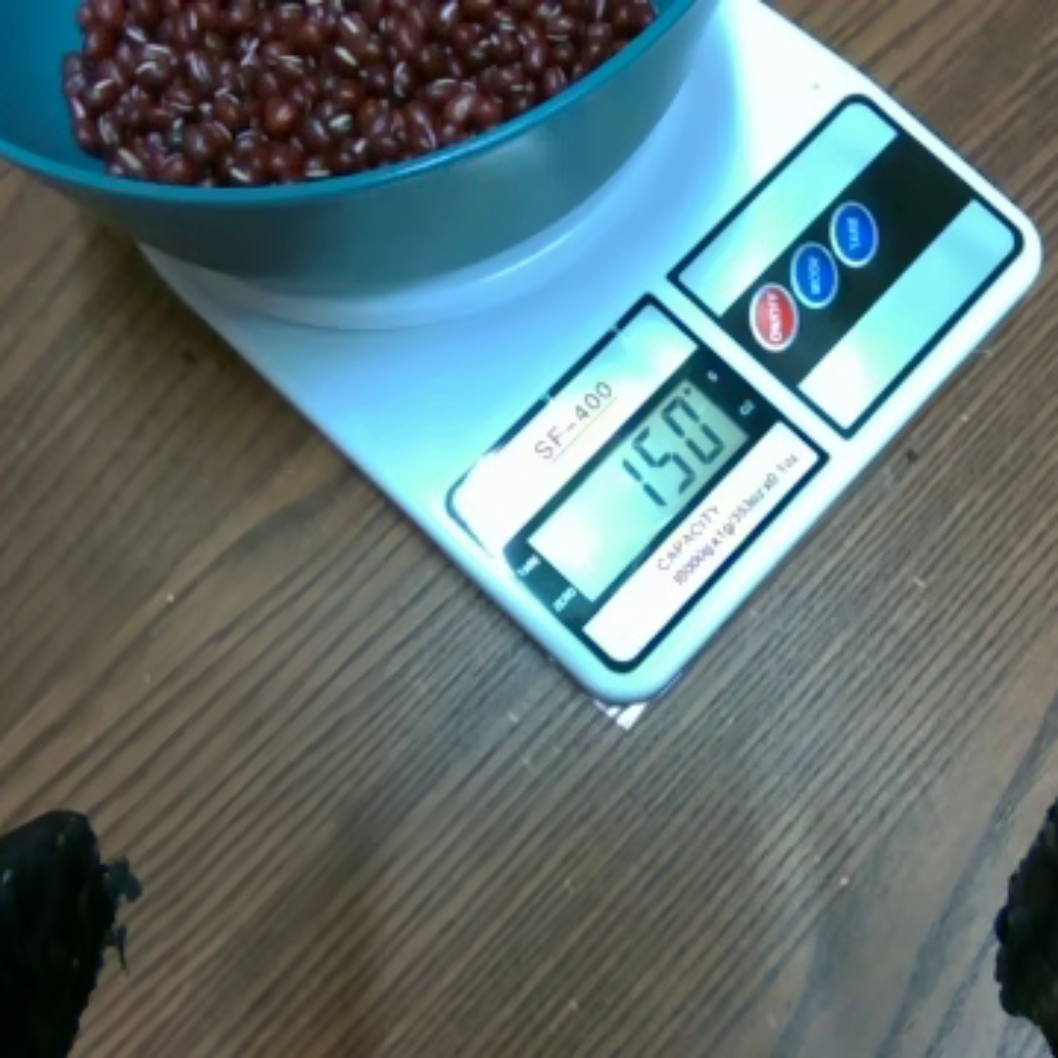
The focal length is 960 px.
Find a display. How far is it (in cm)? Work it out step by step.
Position in the image: (674, 451)
Edge pixels: (557, 568), (715, 406)
Size in pixels = sqrt((715 - 557)^2 + (568 - 406)^2) = 226 px
Real size: about 5.1 cm
Distance = focal length * real size / size in pixels = 960 * 5.1 / 226 = 21.7 cm
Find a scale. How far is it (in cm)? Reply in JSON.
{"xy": [615, 401], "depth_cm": 21.4}
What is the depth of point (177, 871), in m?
0.212
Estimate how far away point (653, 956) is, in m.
0.203
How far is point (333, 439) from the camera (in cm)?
21.7
